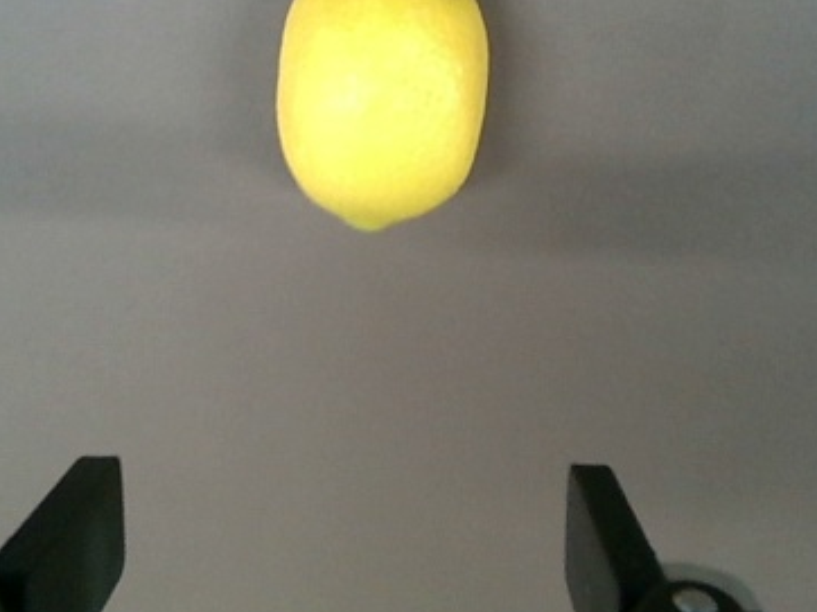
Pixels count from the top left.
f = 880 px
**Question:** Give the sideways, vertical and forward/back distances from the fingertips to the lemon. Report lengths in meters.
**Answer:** In gripper coordinates, the offset from the fingertips to the lemon is 0.006 m to the right, 0.095 m up and 0.080 m forward.

